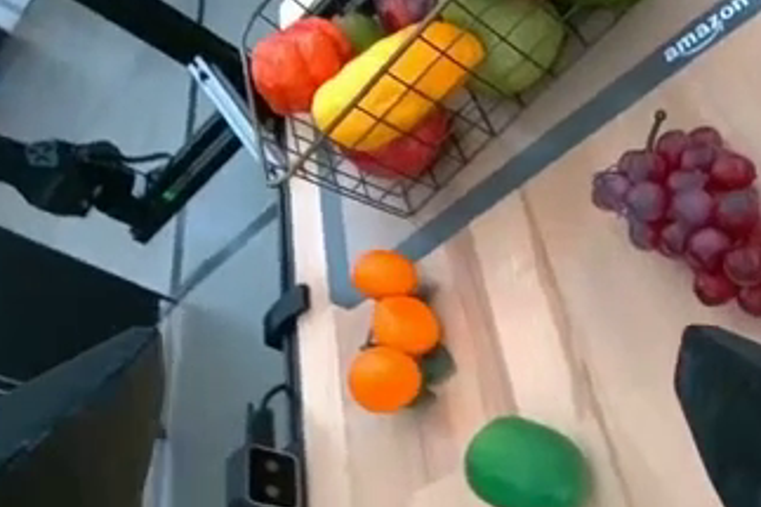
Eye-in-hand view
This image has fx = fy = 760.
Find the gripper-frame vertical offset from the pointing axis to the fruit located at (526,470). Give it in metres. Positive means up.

-0.178

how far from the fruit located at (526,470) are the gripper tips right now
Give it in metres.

0.278

